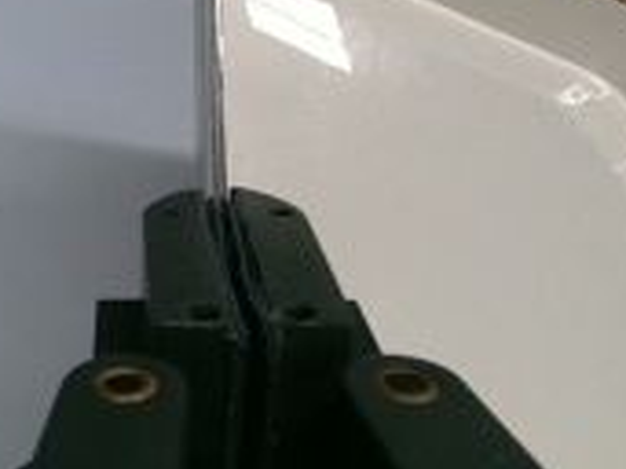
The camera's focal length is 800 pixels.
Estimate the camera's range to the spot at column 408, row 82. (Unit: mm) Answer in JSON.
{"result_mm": 194}
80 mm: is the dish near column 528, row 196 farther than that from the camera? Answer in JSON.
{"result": true}
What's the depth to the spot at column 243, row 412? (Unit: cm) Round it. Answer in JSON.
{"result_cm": 7}
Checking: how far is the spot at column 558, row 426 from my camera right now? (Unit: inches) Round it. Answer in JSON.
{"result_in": 6}
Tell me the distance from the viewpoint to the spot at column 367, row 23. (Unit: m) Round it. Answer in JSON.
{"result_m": 0.20}
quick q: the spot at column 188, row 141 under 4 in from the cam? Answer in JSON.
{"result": false}
